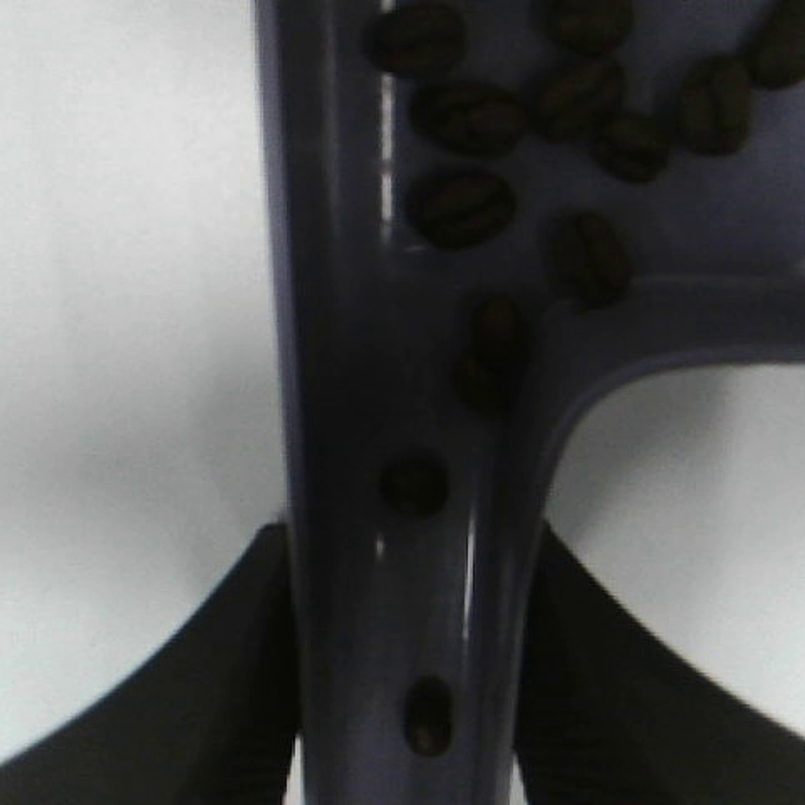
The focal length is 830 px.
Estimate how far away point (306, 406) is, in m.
0.124
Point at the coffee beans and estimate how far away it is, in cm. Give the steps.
Location: (460, 203)
Opposite edges: (407, 217), (515, 203)
Span in pixels = sqrt((515 - 407)^2 + (217 - 203)^2) = 109 px
Physical span ≈ 1.5 cm
Distance = focal length * physical span / span in pixels = 830 * 1.5 / 109 = 11.4 cm
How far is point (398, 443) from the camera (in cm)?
12.7
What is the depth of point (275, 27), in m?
0.100
